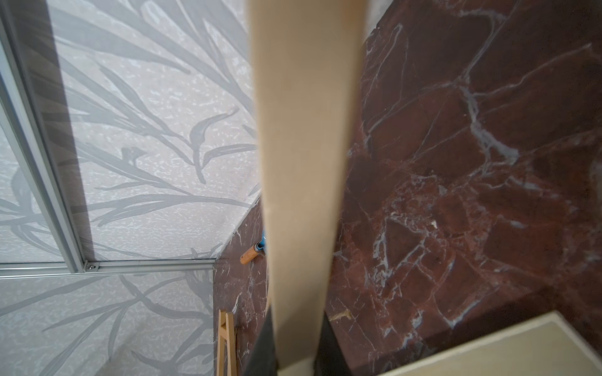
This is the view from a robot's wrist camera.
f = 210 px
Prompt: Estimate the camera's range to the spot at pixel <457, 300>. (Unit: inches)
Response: Approximately 6.7 inches.

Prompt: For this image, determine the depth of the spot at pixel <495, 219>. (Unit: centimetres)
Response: Approximately 15.7 centimetres.

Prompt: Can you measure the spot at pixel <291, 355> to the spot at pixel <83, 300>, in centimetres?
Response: Around 88.3 centimetres.

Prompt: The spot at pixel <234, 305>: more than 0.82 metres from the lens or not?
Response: no

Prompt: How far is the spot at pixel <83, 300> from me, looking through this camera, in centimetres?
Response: Its depth is about 63.0 centimetres.

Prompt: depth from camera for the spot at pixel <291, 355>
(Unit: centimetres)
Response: 6.5 centimetres, roughly.

